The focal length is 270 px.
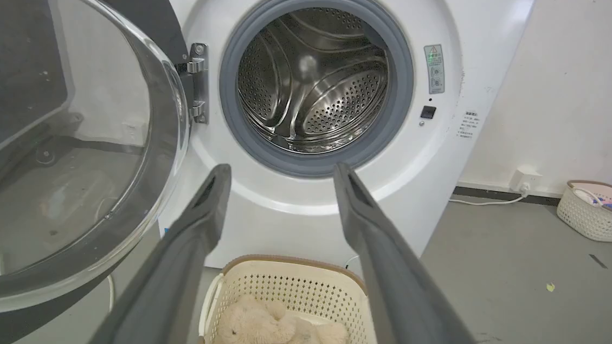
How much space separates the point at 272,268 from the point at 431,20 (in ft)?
1.774

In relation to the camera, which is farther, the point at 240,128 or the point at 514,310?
the point at 514,310

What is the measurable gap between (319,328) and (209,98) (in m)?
0.486

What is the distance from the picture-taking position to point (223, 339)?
0.466 metres

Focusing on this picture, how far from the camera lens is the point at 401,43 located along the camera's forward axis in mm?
420

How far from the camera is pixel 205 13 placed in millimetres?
397

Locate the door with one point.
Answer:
(52, 131)

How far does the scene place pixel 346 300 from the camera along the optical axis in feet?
1.882

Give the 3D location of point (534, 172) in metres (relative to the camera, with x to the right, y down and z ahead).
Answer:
(0.963, 0.000, 1.146)

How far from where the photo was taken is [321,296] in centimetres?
59.5

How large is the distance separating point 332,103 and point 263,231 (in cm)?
46.1

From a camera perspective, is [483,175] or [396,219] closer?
[396,219]

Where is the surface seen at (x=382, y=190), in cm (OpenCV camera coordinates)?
(15.3, 3.9, 55.1)

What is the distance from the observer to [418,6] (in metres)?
0.394

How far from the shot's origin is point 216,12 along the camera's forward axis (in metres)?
0.398

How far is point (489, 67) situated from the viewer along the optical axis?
0.423 meters

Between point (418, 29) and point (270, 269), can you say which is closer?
point (418, 29)

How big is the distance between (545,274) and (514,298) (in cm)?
20.0
